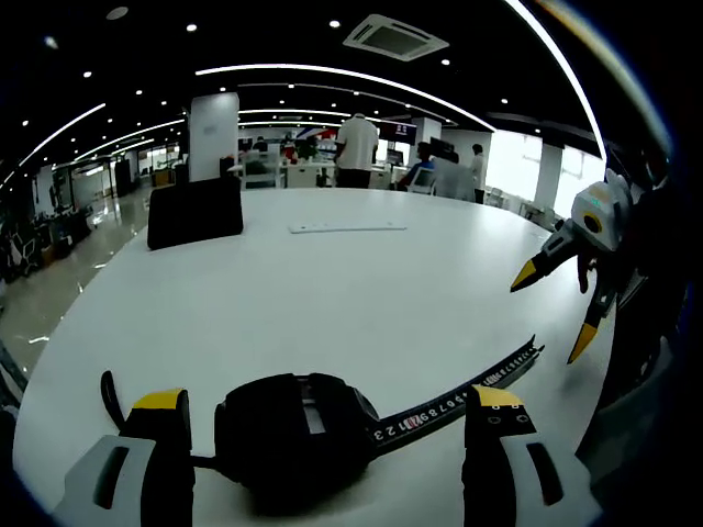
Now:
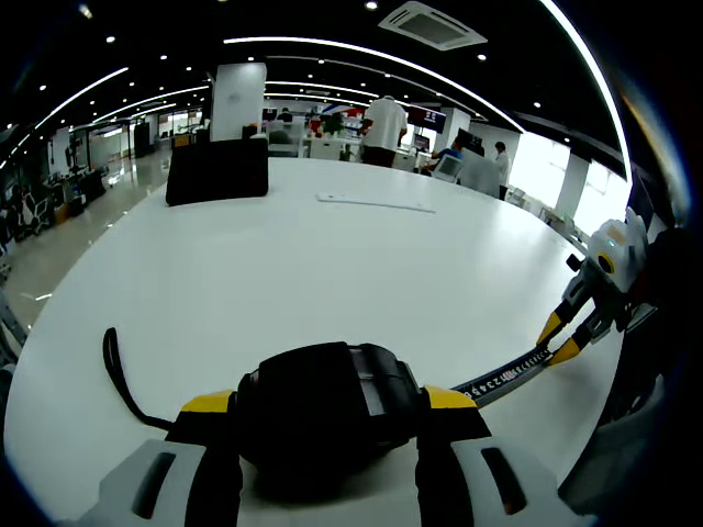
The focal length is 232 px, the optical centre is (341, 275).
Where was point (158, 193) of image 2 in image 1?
[140, 237]
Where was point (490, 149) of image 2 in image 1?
[464, 154]
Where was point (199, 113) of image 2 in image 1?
[177, 148]
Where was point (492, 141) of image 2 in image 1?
[465, 144]
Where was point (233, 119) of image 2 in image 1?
[210, 151]
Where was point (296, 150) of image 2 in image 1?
[273, 179]
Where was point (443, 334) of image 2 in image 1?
[421, 352]
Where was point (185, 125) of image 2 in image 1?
[164, 161]
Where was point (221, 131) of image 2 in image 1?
[199, 165]
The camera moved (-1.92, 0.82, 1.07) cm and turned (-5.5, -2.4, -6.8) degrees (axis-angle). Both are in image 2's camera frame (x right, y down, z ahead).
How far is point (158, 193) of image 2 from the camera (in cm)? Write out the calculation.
Match in image 1: (140, 237)
Lens distortion: too large to triangulate
Estimated depth ≈ 40.3 cm
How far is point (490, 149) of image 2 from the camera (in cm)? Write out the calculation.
Match in image 1: (464, 154)
Lens distortion: too large to triangulate
Estimated depth ≈ 482.7 cm
